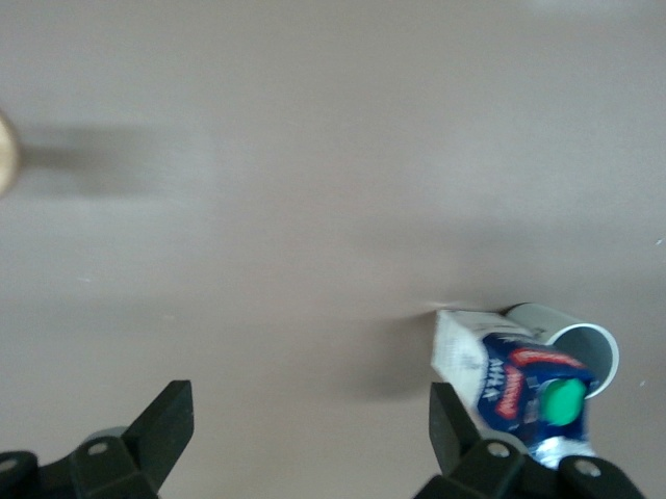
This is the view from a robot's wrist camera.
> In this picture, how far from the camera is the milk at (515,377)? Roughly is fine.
33 centimetres
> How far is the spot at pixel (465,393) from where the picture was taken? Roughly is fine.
42 centimetres
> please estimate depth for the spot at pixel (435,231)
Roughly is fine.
48 centimetres
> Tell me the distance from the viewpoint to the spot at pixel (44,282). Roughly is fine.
45 centimetres
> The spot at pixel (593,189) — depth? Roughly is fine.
49 centimetres
